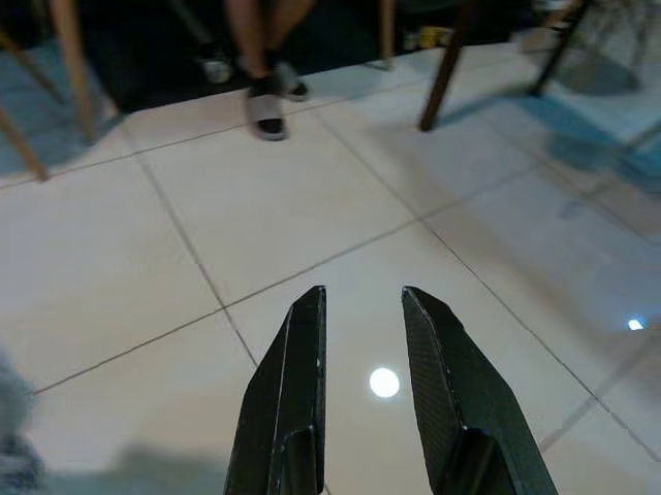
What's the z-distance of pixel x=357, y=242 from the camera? Somewhere near 40.7 in.
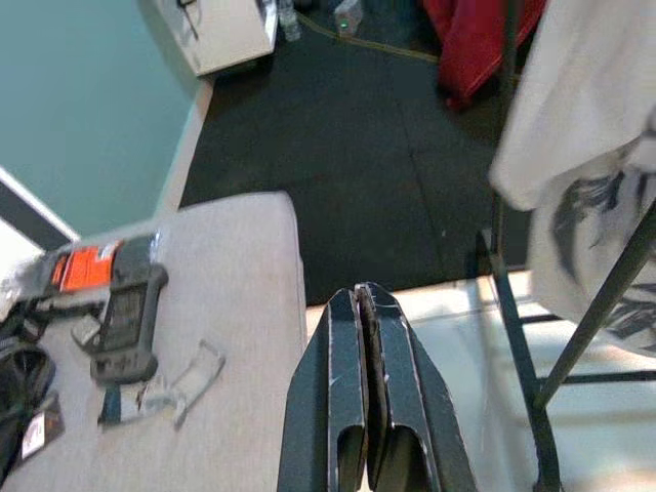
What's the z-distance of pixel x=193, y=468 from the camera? Somewhere near 20.4 in.
